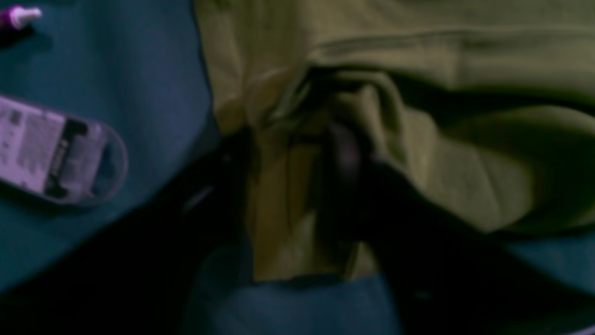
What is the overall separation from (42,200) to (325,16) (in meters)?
0.20

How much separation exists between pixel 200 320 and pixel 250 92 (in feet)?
0.44

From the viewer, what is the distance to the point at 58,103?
0.543ft

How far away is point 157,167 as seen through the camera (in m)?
0.16

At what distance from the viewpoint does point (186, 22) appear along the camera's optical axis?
161mm

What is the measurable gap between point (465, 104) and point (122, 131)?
0.633 feet

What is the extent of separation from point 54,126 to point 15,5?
0.10m

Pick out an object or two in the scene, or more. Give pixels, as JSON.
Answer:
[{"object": "shirt", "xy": [419, 52]}]

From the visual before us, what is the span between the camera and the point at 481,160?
0.13 metres

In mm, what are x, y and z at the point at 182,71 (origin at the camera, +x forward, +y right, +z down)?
(160, -69, -57)

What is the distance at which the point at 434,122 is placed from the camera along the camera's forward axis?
0.444ft

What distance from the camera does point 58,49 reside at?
16.7cm

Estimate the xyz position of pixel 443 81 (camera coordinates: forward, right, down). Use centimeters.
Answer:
(12.8, 7.0, -4.1)

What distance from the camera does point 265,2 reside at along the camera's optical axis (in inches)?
5.57

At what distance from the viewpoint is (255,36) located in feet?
0.46
